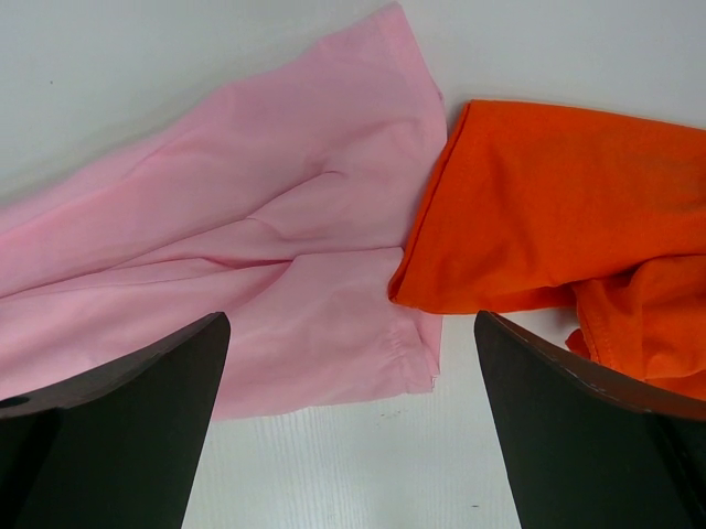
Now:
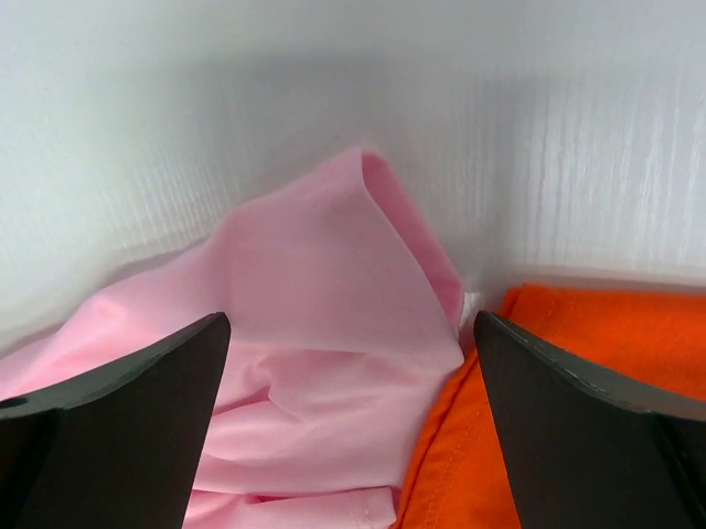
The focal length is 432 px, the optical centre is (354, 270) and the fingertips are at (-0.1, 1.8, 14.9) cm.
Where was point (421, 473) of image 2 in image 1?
[421, 234]
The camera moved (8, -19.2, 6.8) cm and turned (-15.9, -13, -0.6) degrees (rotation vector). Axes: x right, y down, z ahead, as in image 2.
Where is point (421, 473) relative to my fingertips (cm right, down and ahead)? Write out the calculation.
Same point in image 1: (421, 234)
Lens distortion: small
With the camera's turn undone = (421, 234) rotated by (15.9, 13, 0.6) degrees = (537, 101)
Shift in y = 101 - 473 = -372 px
Pixels from centre = 101 - 270 = -169 px
Depth = (focal length * move down - pixels from centre * move ahead) / shift = (432 * (-19.2) - (-169) * 6.8) / (-372) = (-8294.4 - (-1149.2)) / (-372) = -7145.2 / (-372) = 19.2 cm
Right of the camera = (x - centre x) * depth / focal length = (421 - 354) * 19.2 / 432 = 3.0 cm
Down from the camera = (y - centre y) * depth / focal length = (473 - 270) * 19.2 / 432 = 9.0 cm
From the fingertips = (right, down, depth) - fingertips = (3.0, 9.0, 19.2) - (-0.1, 1.8, 14.9) = (3.1, 7.2, 4.3) cm
Between the fingers? no
